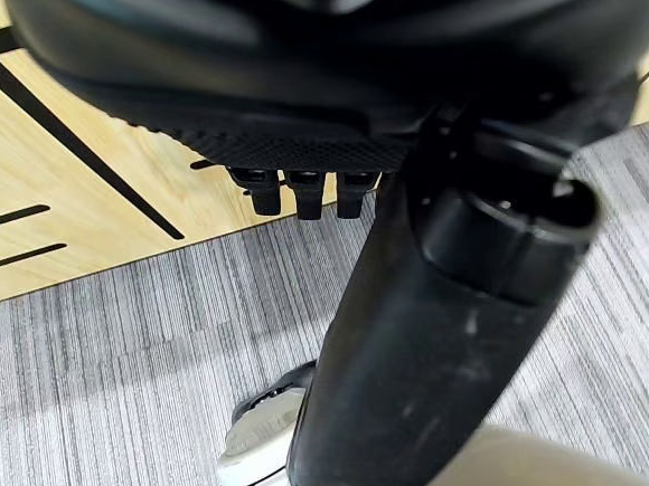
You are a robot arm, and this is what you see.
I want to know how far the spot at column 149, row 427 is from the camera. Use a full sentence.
The distance between the camera and the spot at column 149, row 427 comes out to 57.3 centimetres.

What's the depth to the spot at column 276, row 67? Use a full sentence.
The depth of the spot at column 276, row 67 is 4.7 centimetres.

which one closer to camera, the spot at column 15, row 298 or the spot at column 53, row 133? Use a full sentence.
In this photo, of the spot at column 15, row 298 and the spot at column 53, row 133, the one closer to the camera is the spot at column 53, row 133.

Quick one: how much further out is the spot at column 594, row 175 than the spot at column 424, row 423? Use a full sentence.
Measured from the camera, the spot at column 594, row 175 sits behind the spot at column 424, row 423 by 64.0 centimetres.

